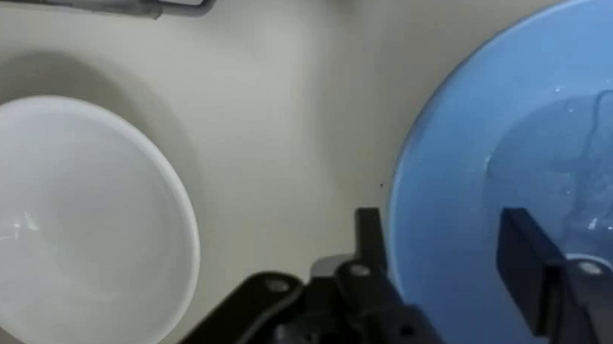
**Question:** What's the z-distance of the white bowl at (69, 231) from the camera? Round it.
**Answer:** It's roughly 31 centimetres from the lens.

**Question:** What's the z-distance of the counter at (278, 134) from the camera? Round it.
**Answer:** It's roughly 27 centimetres from the lens.

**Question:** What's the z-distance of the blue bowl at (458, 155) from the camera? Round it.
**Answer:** It's roughly 22 centimetres from the lens.

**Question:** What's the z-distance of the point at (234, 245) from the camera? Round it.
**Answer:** It's roughly 29 centimetres from the lens.

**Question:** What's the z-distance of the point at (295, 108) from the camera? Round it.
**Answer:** It's roughly 27 centimetres from the lens.

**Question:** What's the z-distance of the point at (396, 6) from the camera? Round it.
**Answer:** It's roughly 25 centimetres from the lens.

